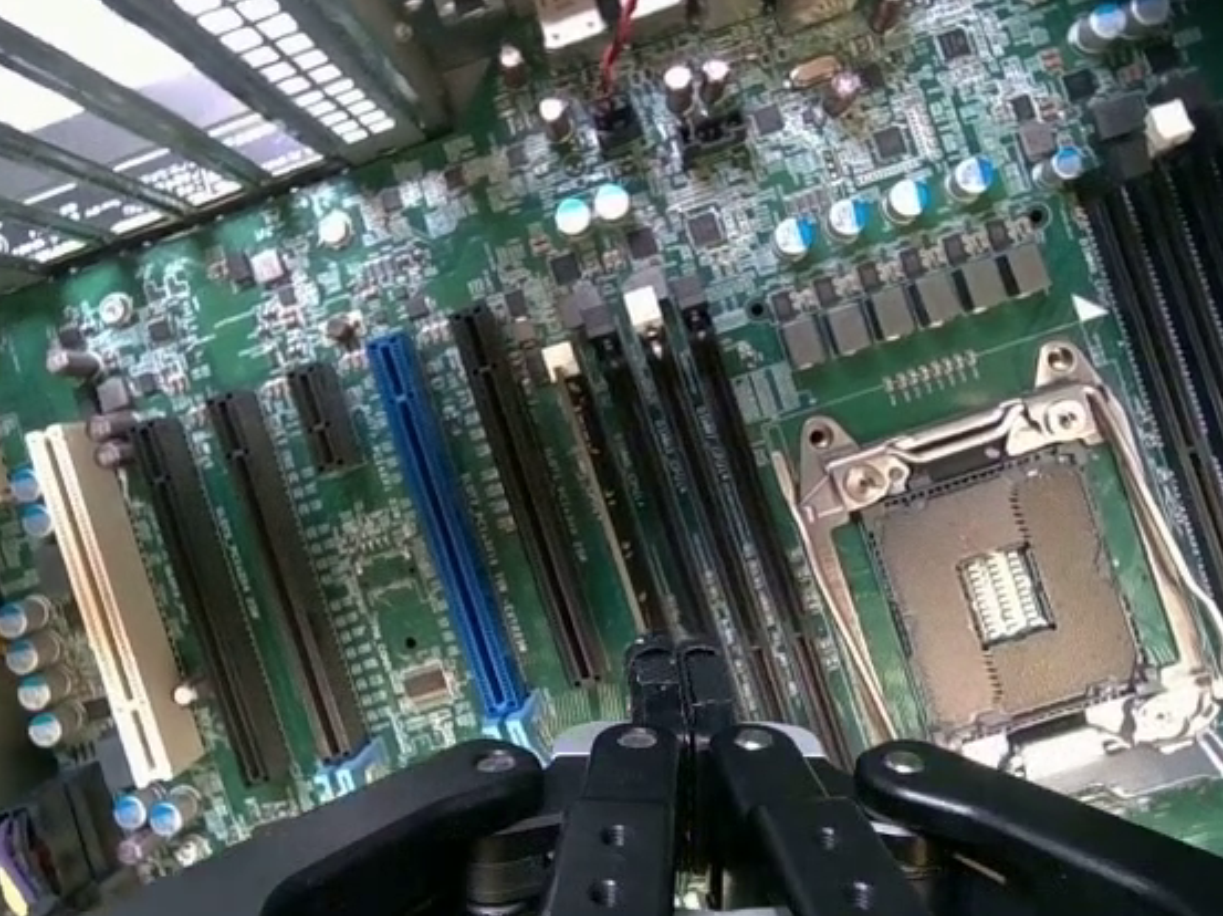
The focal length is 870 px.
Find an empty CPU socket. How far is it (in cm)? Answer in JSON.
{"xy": [996, 585], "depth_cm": 19.7}
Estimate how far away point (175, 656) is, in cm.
21.1
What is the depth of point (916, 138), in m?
0.20
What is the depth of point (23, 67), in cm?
13.1
